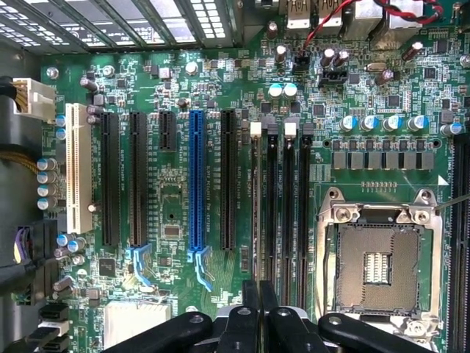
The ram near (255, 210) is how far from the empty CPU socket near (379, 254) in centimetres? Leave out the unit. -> 8.3
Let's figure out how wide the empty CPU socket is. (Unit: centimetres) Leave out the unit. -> 4.8
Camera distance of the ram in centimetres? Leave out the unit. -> 18.7
